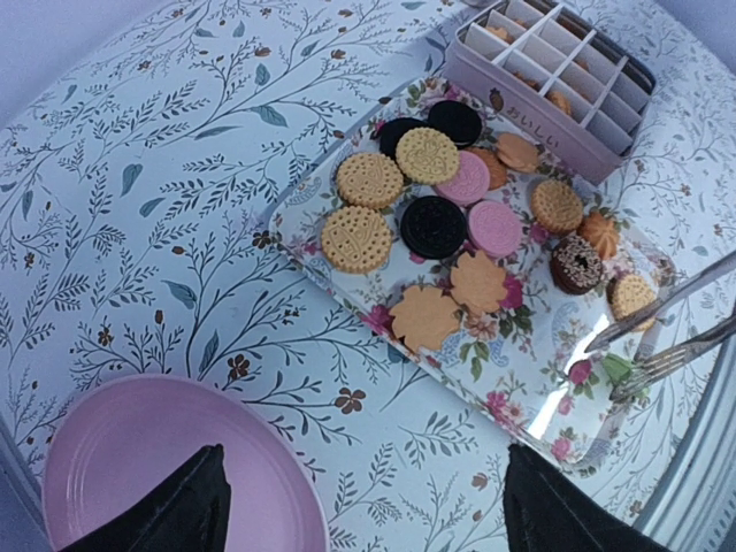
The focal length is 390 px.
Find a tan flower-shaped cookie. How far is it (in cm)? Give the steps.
Pixel: (426, 319)
Endpoints: (404, 340), (444, 296)
Apparent size = √((444 - 404)² + (340 - 296)²) = 59 px
Actual size ≈ 3.9 cm
Depth = focal length · actual size / apparent size = 390 · 3.9 / 59 = 25.8 cm
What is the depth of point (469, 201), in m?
0.279
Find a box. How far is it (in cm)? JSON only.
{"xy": [543, 52], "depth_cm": 30.7}
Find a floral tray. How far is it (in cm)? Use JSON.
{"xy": [514, 361], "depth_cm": 25.5}
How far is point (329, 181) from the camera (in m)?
0.285
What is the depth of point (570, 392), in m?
0.250
